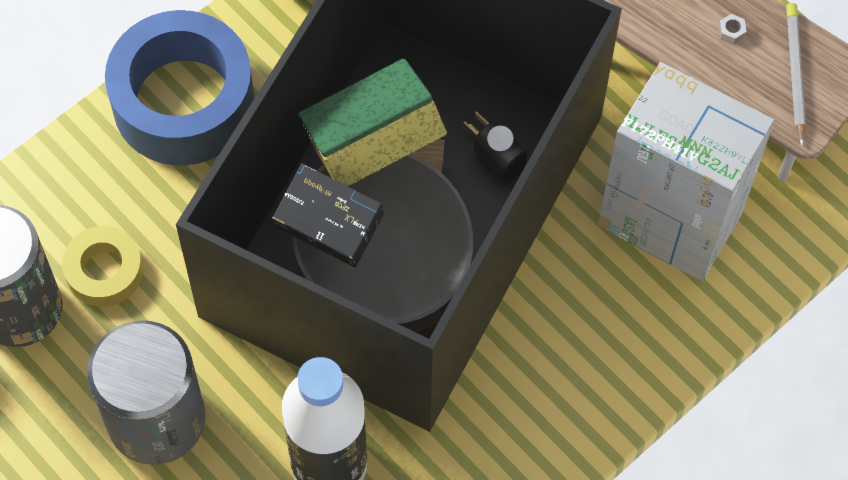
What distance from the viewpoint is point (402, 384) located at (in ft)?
4.822

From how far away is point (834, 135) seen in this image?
5.129 ft

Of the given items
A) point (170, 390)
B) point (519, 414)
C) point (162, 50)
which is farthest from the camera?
point (162, 50)

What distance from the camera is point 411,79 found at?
1.490m

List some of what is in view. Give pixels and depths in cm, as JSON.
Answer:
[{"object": "nut", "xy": [735, 23], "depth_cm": 159.6}, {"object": "box", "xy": [328, 215], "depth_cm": 145.0}]

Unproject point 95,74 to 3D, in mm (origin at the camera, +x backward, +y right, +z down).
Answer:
(-2722, -437, -220)

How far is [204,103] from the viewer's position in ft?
5.399

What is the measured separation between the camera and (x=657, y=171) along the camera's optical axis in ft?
4.835

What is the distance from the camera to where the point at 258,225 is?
1.592 m

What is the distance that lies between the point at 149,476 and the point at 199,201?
227 millimetres

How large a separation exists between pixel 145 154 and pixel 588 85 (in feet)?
1.193

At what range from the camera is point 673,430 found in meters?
2.523

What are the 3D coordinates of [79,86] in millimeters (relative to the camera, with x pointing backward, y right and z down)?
(-2714, -457, -204)

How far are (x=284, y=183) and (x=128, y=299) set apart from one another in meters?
0.152

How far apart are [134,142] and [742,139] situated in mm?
481

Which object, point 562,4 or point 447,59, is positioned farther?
point 447,59

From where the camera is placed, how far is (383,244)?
5.104 feet

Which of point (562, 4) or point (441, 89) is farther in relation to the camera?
point (441, 89)
